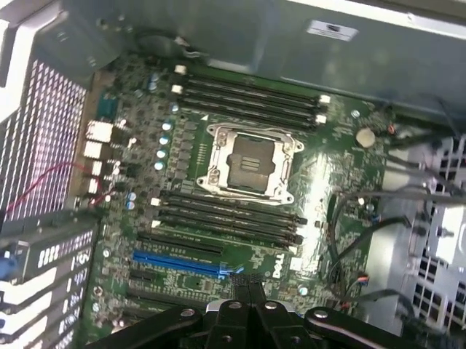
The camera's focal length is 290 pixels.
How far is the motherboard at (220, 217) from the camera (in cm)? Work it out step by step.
True size ~ 25.2 cm
Endpoints: (87, 193), (326, 236)
Apparent size = sqrt((326 - 87)**2 + (236 - 193)**2) = 243 px
Depth = focal length * true size / apparent size = 290 * 25.2 / 243 = 30.1 cm
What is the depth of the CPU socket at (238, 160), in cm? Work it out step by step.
True size ~ 8.3 cm
Endpoints: (211, 156), (290, 170)
Apparent size = sqrt((290 - 211)**2 + (170 - 156)**2) = 80 px
Depth = focal length * true size / apparent size = 290 * 8.3 / 80 = 30.1 cm
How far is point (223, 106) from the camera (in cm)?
30.1
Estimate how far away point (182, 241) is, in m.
0.299
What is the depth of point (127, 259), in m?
0.300
